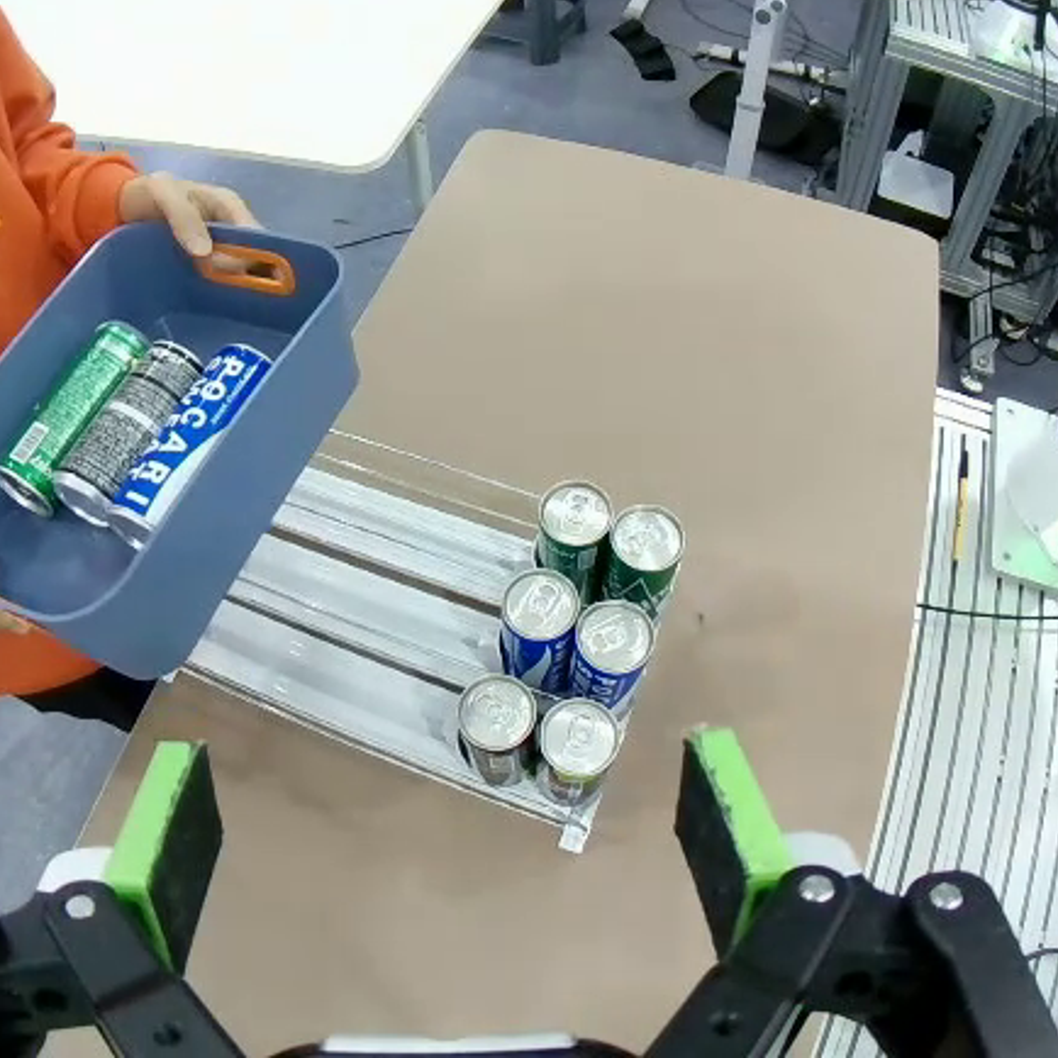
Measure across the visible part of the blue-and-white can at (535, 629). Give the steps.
Actual span ≈ 4.6 cm
Opposite edges: (502, 624), (572, 635)
Span in pixels = √((572 − 502)² + (635 − 624)²) = 71 px
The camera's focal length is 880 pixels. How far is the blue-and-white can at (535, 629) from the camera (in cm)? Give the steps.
Depth = focal length × actual span / span in pixels = 880 × 4.6 / 71 = 57.0 cm
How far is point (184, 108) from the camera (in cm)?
116.6
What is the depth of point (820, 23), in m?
2.829
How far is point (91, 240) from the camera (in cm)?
62.7
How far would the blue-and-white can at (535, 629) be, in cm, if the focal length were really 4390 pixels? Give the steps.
Depth = focal length × actual span / span in pixels = 4390 × 4.6 / 71 = 284.4 cm
